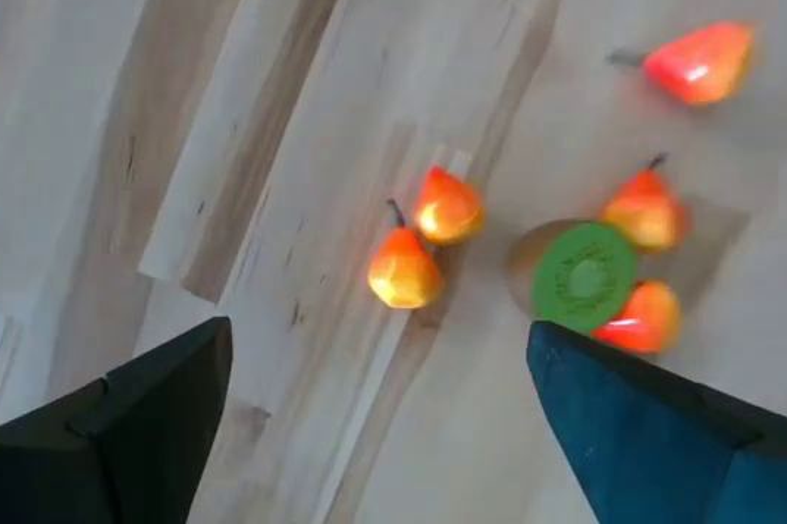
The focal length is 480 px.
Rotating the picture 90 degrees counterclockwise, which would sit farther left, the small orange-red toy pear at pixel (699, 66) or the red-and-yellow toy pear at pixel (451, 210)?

The small orange-red toy pear

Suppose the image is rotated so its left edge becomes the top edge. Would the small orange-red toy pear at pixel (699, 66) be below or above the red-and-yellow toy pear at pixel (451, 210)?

Below

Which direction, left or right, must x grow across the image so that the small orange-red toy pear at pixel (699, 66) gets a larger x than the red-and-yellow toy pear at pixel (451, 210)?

Right

